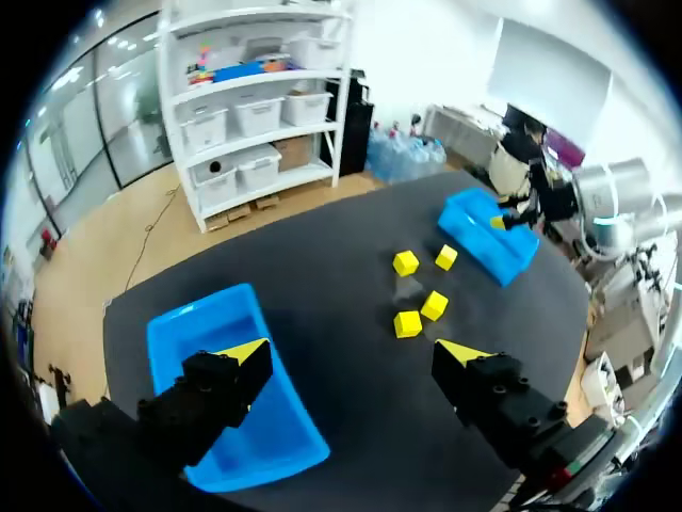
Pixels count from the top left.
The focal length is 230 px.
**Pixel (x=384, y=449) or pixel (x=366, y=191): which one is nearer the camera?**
pixel (x=384, y=449)

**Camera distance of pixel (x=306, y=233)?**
42.7 cm

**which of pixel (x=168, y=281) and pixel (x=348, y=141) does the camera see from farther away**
pixel (x=348, y=141)

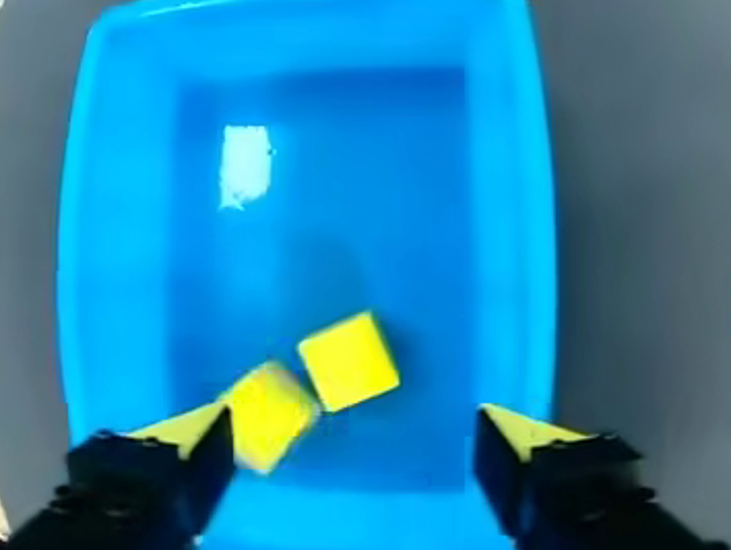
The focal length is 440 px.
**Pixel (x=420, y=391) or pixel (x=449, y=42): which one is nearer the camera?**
pixel (x=449, y=42)

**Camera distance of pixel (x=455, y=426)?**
19.1 cm

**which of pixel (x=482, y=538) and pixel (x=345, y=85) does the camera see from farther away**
pixel (x=345, y=85)

